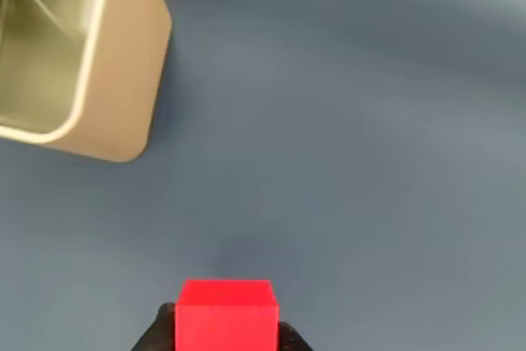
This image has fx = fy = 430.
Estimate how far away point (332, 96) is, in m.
0.187
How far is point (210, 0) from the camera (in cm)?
18.4
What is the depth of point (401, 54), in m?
0.185
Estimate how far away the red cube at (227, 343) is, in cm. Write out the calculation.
Physical size: about 3.2 cm
Edges: (176, 343), (276, 343)
Size in pixels = 276 - 176 = 100 px
Distance from the camera = focal length * physical size / size in pixels = 430 * 3.2 / 100 = 13.8 cm
